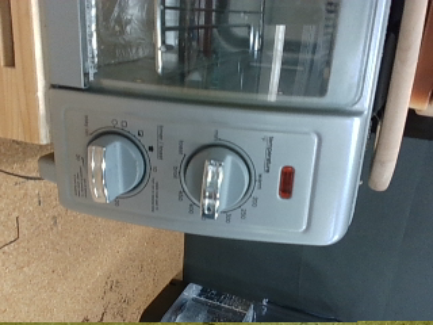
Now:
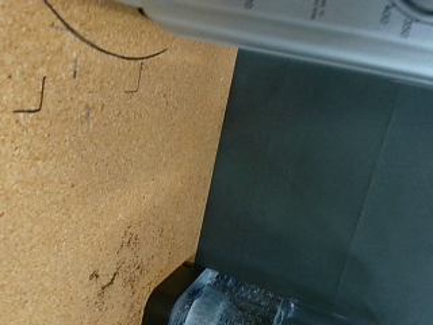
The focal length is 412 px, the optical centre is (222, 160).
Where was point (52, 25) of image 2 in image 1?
[15, 183]
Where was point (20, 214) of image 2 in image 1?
[18, 305]
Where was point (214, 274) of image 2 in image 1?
[197, 287]
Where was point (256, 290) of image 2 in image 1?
[232, 298]
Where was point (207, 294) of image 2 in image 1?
[189, 308]
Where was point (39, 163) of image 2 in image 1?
[25, 268]
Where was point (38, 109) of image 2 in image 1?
[17, 237]
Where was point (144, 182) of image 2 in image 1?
[115, 241]
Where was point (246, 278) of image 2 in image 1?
[226, 285]
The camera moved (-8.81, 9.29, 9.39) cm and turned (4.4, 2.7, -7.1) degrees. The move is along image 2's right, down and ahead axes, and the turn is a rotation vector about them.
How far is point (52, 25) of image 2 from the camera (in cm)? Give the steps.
Match in image 1: (15, 183)
Lens distortion: small
Corrected for the turn = (15, 183) rotated by (-4.4, -2.7, 7.1) degrees = (-14, 188)
Disparity in y = 188 - 25 = 163 px
Pixels from centre = 188 - 160 = 28 px
Depth = (focal length × move down - pixels from centre × move ahead) / disparity = (412 × 9.29 - 28 × 9.39) / 163 = (3827.48 - 262.92) / 163 = 3564.56 / 163 = 21.9 cm
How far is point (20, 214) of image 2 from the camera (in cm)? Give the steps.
Match in image 1: (18, 305)
Lens distortion: small
Corrected for the turn = (18, 305) rotated by (-4.4, -2.7, 7.1) degrees = (-33, 317)
Disparity in y = 317 - 214 = 103 px
Pixels from centre = 317 - 160 = 157 px
Depth = (focal length × move down - pixels from centre × move ahead) / disparity = (412 × 9.29 - 157 × 9.39) / 103 = (3827.48 - 1474.23) / 103 = 2353.25 / 103 = 22.8 cm
